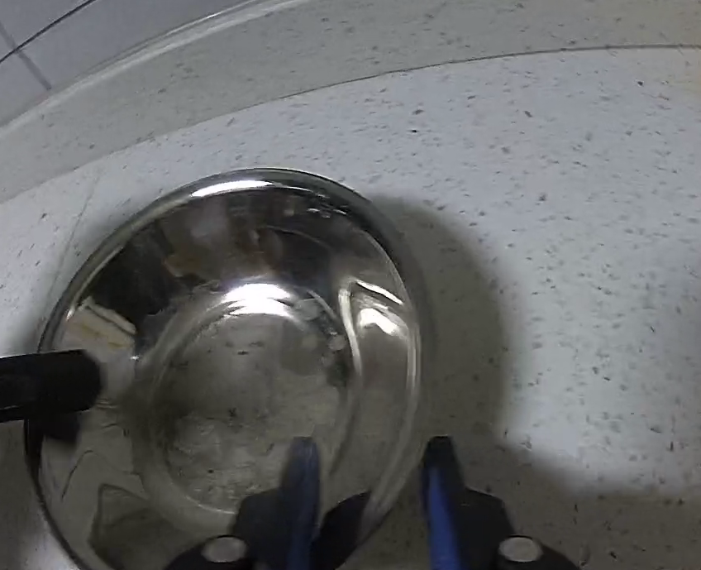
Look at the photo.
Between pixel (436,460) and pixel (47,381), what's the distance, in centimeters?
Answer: About 11.4 cm.
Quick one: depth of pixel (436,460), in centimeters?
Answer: About 10.5 cm.
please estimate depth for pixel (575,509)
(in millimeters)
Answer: About 108 mm.
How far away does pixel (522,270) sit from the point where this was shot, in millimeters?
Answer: About 150 mm.
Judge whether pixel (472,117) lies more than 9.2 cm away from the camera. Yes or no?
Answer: Yes.
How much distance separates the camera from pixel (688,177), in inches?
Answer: About 5.8 in.
